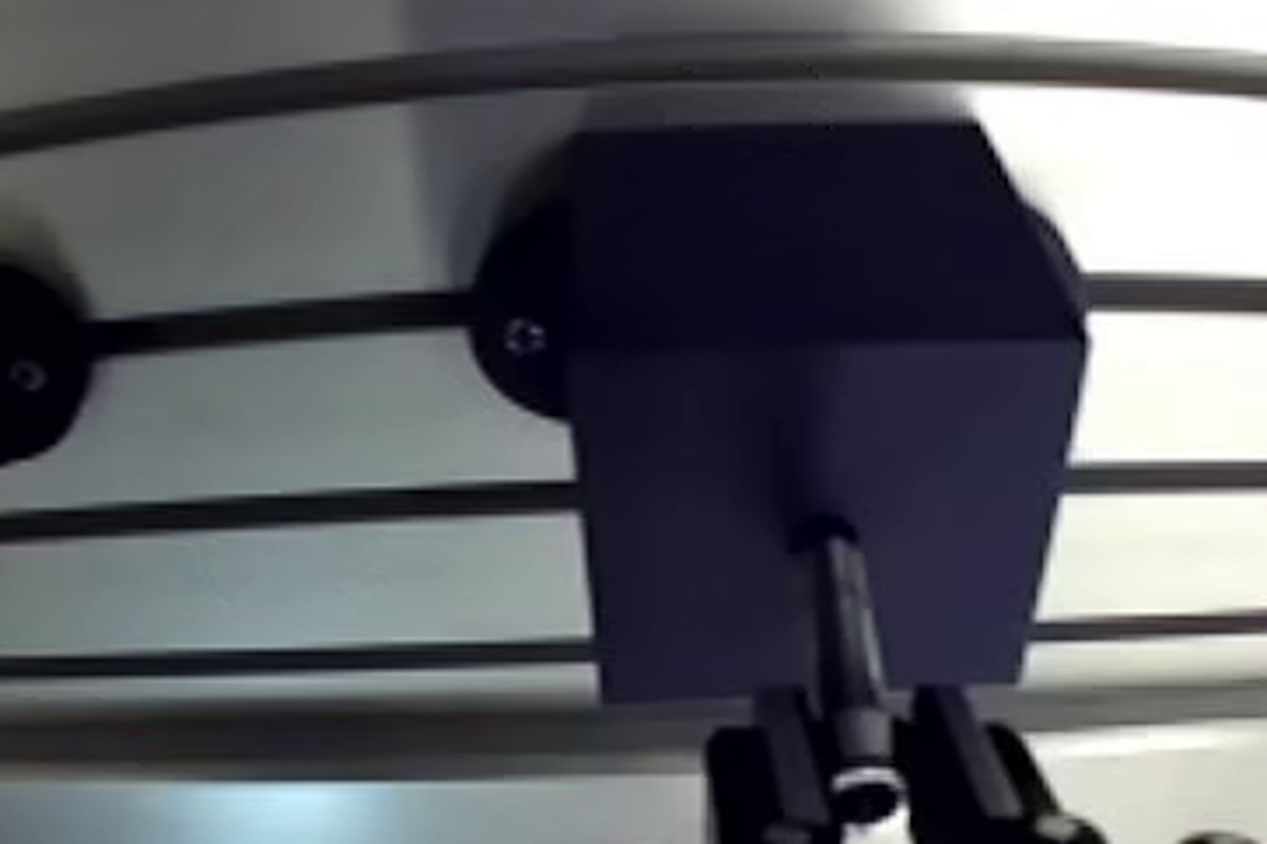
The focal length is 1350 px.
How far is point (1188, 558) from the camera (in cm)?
30.5
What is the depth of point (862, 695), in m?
0.177
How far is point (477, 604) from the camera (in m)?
0.317
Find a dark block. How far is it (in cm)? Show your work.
Pixel: (824, 327)
Edges: (573, 418), (1076, 399)
Apparent size = sqrt((1076 - 573)^2 + (418 - 399)^2) = 503 px
Actual size ≈ 7.3 cm
Depth = focal length * actual size / apparent size = 1350 * 7.3 / 503 = 19.6 cm
